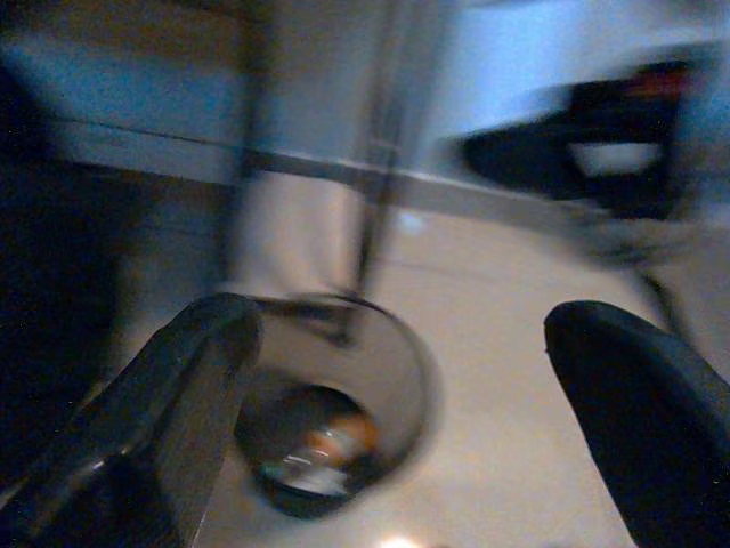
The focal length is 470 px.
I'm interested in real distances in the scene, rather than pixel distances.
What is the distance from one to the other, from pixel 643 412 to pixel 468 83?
0.866 m

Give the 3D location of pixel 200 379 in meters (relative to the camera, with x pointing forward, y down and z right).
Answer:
(0.069, 0.016, -0.025)

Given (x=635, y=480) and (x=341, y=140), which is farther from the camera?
(x=341, y=140)

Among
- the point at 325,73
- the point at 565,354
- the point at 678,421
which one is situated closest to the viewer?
the point at 678,421

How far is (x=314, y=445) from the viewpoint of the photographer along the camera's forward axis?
685 mm

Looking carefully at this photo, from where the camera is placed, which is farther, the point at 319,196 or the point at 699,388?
the point at 319,196

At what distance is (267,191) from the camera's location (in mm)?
933

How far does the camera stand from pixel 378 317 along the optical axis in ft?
2.165

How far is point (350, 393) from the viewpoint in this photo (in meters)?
0.748

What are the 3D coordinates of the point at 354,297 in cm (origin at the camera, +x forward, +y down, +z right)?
(73.0, 3.8, -2.3)

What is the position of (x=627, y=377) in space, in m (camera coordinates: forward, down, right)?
(0.076, 0.017, 0.042)

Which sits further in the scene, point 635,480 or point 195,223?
point 195,223

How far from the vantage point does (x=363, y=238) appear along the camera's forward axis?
0.691 m

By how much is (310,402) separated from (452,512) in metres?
0.275

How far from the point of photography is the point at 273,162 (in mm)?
963

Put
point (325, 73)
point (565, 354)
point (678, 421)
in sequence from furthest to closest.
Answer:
point (325, 73), point (565, 354), point (678, 421)

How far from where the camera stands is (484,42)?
31.22 inches

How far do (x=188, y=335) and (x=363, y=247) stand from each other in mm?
625

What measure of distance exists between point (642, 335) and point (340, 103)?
86.3cm

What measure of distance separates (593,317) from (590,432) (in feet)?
0.070

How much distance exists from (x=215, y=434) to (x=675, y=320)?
106.8cm

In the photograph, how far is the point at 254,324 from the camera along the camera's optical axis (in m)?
0.094

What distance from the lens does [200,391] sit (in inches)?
2.73
